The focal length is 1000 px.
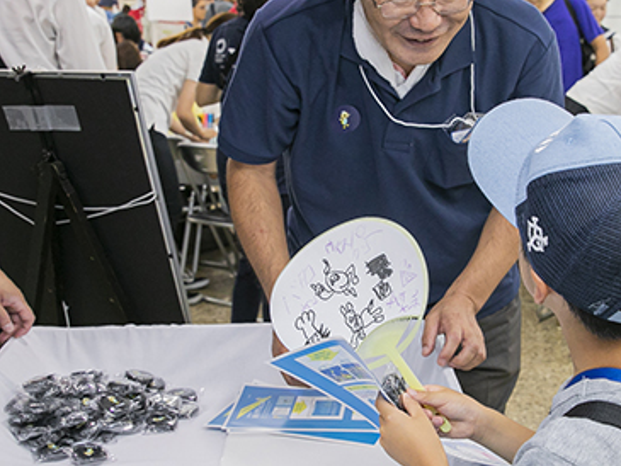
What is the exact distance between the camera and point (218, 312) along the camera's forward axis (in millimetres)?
5095

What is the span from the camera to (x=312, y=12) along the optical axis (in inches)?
71.3

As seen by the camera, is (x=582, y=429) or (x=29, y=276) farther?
(x=29, y=276)

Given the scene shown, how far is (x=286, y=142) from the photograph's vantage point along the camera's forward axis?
1.89m

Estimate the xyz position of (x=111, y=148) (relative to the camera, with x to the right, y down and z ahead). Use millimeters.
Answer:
(-528, -226, 2737)

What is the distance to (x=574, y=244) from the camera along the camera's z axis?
3.16ft

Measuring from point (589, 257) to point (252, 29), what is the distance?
105cm

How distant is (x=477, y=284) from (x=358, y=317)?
299 mm

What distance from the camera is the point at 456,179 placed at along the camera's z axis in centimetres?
181

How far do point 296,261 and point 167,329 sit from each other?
0.46 metres

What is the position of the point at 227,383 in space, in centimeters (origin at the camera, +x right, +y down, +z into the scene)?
(-14, 26, 174)

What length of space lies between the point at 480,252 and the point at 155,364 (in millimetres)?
611

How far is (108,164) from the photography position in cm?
277

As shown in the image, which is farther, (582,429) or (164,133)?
(164,133)

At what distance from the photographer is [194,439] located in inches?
60.2

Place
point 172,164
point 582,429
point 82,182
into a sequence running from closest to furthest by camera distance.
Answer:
point 582,429 < point 82,182 < point 172,164

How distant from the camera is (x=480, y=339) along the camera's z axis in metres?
1.63

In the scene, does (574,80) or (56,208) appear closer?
(56,208)

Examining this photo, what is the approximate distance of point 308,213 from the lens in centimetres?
191

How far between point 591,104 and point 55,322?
2820 millimetres

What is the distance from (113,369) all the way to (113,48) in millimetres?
2130

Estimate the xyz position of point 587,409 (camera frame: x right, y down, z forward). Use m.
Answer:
(0.27, 0.17, 0.97)

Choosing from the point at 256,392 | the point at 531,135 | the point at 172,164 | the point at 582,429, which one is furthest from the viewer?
the point at 172,164
